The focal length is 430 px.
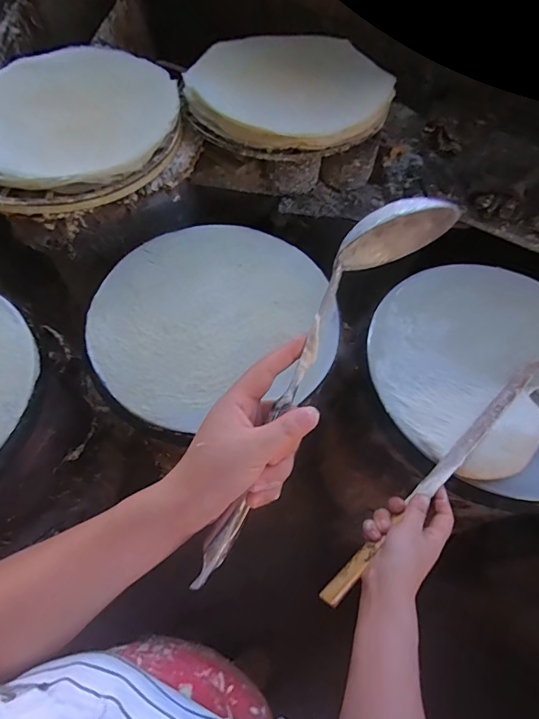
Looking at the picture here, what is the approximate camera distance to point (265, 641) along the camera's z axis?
1.250 m

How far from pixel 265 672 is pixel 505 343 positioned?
113.9 centimetres

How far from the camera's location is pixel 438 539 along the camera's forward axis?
44.6cm

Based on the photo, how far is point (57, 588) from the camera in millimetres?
284

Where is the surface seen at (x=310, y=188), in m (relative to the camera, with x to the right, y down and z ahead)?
(0.074, -0.314, 0.776)

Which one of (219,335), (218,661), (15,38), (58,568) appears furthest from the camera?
(15,38)

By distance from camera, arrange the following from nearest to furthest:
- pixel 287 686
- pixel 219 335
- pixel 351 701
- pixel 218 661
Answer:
1. pixel 351 701
2. pixel 219 335
3. pixel 218 661
4. pixel 287 686

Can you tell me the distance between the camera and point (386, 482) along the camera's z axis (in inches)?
27.58

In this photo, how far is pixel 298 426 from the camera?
29.4 cm

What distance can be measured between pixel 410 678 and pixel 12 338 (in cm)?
61.8

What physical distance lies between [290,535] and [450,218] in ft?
3.979

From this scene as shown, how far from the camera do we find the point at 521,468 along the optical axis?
0.538 meters

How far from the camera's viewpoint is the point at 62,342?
28.18 inches

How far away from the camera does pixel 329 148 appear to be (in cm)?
69.0

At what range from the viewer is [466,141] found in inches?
32.93

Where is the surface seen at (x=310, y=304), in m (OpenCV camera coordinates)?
(0.063, -0.084, 0.651)

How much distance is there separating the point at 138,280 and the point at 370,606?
1.762 ft

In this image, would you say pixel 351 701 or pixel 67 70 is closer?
pixel 351 701

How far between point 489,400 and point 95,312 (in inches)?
22.63

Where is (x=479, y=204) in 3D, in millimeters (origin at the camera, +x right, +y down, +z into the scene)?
(364, -269, 740)

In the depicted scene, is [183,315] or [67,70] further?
[67,70]

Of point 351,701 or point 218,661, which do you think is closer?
point 351,701

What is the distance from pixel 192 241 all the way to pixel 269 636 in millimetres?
1147
